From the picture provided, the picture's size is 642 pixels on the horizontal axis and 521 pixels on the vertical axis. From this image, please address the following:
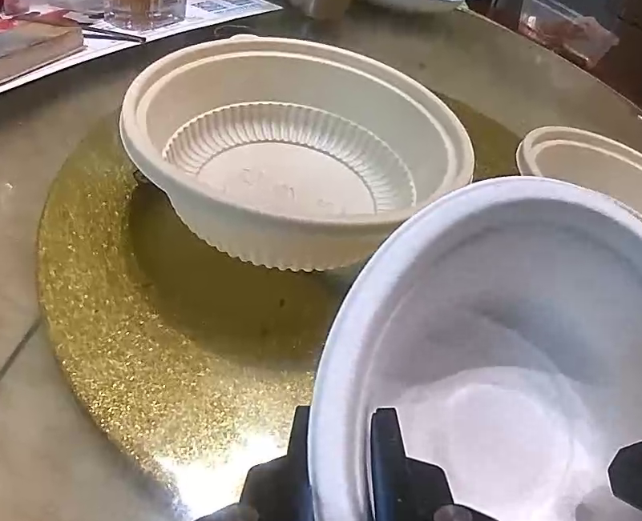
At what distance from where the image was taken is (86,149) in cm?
23.1

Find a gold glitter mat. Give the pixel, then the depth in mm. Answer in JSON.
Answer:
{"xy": [159, 304], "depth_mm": 180}

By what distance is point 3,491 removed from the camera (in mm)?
135

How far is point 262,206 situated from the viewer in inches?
5.53

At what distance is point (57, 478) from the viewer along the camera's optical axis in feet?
0.47

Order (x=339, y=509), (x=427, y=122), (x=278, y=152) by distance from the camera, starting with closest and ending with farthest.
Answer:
(x=339, y=509)
(x=427, y=122)
(x=278, y=152)

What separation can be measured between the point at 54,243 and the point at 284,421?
12.1 cm

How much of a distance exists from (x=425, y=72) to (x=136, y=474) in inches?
16.00

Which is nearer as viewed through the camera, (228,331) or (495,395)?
(495,395)

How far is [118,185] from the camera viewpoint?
8.60 inches

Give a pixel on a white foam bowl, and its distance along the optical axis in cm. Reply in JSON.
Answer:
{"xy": [520, 360], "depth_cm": 15.0}

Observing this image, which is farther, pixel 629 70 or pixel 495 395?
pixel 629 70

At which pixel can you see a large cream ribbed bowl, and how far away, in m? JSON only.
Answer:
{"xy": [294, 152], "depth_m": 0.249}

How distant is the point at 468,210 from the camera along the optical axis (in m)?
0.12

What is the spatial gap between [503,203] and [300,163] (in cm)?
14.0

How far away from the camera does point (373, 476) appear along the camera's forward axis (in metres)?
0.09

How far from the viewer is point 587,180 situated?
264 mm

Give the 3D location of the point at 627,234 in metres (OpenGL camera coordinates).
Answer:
(0.089, 0.009, -0.125)

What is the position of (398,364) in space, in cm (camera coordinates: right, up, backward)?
(2.2, -2.9, -13.4)

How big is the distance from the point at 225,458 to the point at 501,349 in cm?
9.5

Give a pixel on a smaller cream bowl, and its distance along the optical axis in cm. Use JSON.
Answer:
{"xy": [639, 200], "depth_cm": 26.0}
